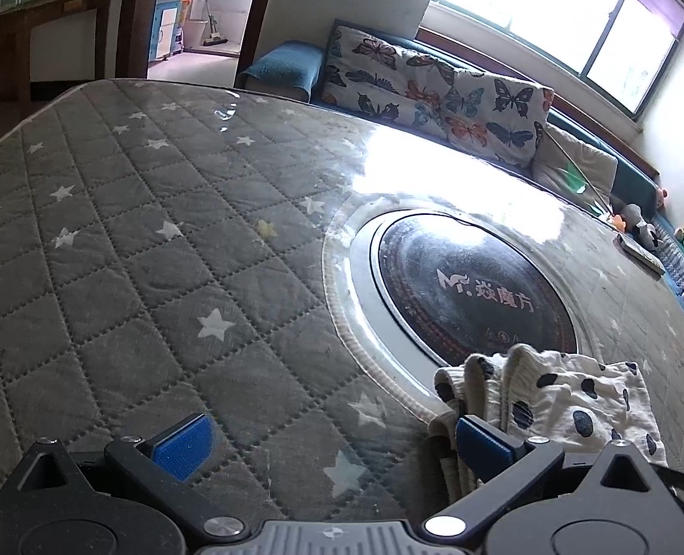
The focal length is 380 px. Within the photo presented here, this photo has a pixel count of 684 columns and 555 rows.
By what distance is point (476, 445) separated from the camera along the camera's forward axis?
0.366 ft

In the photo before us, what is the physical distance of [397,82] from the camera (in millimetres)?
1546

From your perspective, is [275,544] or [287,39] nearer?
[275,544]

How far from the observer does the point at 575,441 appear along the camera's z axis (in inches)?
7.37

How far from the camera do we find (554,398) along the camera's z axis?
201 mm

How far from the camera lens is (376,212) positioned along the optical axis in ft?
1.170

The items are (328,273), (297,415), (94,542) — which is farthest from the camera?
(328,273)

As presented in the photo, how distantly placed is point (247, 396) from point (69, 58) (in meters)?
2.505

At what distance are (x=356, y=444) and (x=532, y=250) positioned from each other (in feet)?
1.131

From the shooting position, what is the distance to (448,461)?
18.4cm

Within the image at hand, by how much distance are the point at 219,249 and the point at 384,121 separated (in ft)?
4.842

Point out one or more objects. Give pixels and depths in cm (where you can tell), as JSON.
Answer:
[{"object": "folded garment", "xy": [558, 404], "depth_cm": 20.0}, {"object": "round black inset plate", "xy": [475, 293], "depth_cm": 31.7}, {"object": "bright window", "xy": [563, 20]}, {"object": "counter", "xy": [137, 283], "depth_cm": 21.5}]

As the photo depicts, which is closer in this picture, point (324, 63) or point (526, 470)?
point (526, 470)

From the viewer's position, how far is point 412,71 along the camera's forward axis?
1541 mm

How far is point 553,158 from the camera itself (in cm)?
175.1

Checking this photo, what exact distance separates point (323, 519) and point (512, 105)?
197.1 centimetres

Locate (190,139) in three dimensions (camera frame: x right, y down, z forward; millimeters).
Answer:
(-158, -149, 361)

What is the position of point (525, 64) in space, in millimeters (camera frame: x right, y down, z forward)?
(1287, -1551, 2155)
